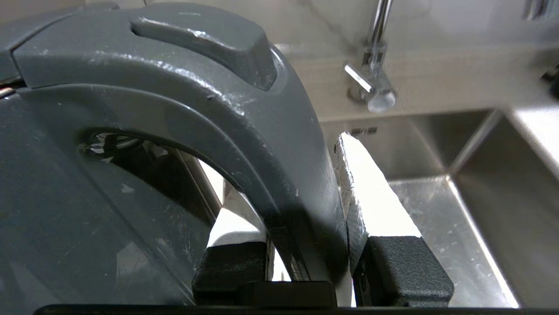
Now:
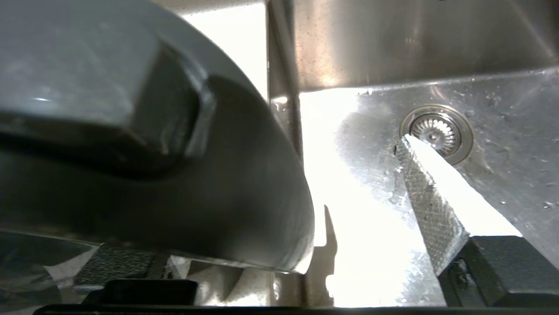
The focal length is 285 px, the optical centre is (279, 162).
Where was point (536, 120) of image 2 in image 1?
[434, 216]
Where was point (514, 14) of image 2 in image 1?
[402, 145]
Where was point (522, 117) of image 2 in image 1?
[425, 214]
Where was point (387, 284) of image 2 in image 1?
out of view
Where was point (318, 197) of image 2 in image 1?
hidden
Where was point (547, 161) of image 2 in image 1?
[445, 249]
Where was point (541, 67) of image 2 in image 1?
[434, 175]
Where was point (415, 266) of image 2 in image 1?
out of view
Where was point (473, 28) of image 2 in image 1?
[378, 152]
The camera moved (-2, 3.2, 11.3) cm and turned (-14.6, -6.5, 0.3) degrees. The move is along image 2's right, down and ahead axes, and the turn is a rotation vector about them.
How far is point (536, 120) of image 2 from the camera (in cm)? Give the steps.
In image 1: (434, 216)
Lens distortion: small
Without the rotation = (434, 216) rotated by (14.6, 6.5, -0.3) degrees = (476, 143)
Disparity in x = 476 - 536 = -60 px
Pixels from centre = 476 - 279 = 197 px
Depth = (focal length × move right - pixels from centre × move ahead) / disparity = (285 × (-2) - 197 × 11.3) / (-60) = (-570 - 2226.1) / (-60) = -2796.1 / (-60) = 46.6 cm
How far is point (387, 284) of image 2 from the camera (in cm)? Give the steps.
In image 1: out of view, so can't triangulate
Depth ≈ 40.9 cm
